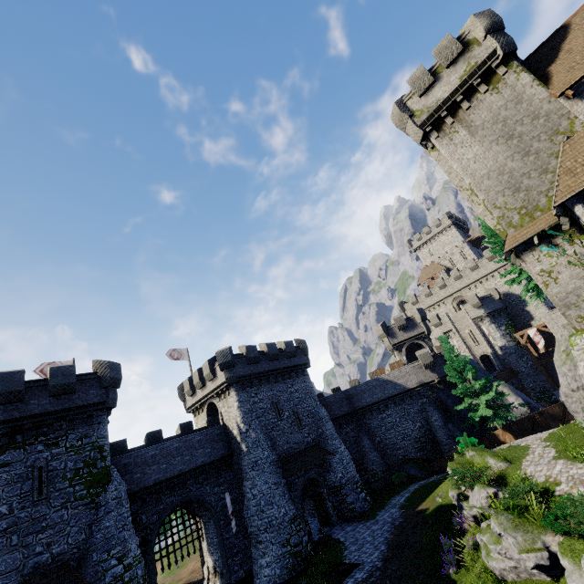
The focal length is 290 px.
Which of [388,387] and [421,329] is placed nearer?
[388,387]

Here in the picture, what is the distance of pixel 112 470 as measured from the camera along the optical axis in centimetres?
1912

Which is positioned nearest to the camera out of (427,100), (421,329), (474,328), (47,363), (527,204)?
(527,204)

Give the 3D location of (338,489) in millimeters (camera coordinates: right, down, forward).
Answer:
(4373, 18383, 27172)

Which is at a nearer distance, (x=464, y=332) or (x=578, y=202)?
(x=578, y=202)

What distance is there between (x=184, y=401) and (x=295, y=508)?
1621 cm

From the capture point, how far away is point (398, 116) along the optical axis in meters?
22.9

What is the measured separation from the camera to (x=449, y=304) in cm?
5375

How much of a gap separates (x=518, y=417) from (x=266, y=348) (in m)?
26.5

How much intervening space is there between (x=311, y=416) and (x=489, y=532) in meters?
19.7

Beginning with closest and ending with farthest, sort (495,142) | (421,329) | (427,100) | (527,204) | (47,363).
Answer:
1. (527,204)
2. (495,142)
3. (427,100)
4. (47,363)
5. (421,329)

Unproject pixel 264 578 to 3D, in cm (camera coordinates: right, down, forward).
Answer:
(-197, 2036, 2072)

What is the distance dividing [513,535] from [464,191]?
64.4 feet

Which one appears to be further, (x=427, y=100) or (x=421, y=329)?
(x=421, y=329)

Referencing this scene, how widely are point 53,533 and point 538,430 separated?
117 feet

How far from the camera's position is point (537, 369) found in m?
42.4

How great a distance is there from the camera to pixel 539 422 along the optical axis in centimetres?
2533

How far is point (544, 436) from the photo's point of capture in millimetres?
19469

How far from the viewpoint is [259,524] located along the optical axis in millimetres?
22109

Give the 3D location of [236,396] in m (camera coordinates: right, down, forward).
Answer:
(-5.03, 9.52, 26.61)

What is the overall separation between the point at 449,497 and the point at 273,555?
1337cm

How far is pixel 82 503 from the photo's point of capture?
1706cm

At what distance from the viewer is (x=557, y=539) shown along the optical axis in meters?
10.1
